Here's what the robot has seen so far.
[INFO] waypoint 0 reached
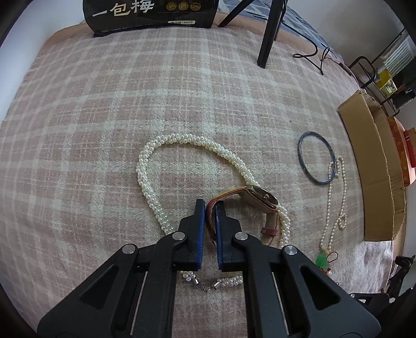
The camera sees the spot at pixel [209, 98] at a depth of 159 millimetres.
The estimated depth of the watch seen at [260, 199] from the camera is 115 millimetres.
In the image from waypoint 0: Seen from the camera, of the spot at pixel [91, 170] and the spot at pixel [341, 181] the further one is the spot at pixel [341, 181].
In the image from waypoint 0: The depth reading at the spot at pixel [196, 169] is 135 millimetres.
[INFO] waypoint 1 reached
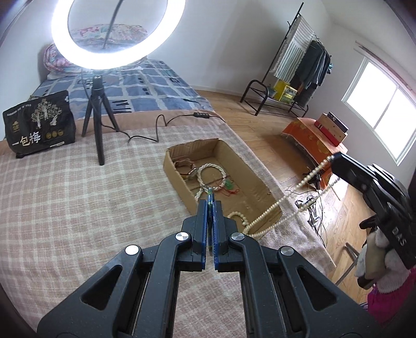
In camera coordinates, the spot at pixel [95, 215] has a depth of 238 millimetres.
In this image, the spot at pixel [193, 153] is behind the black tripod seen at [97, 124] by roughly 120 millimetres.
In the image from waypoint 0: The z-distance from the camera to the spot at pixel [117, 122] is 132 millimetres.
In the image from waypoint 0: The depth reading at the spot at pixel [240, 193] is 124 millimetres.
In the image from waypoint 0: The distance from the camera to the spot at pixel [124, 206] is 114 millimetres.
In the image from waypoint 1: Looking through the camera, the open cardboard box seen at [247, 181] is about 399 millimetres away.
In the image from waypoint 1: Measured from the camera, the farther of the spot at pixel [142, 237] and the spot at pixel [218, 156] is the spot at pixel [218, 156].
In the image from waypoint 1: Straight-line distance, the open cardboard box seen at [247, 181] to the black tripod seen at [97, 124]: 389 millimetres.
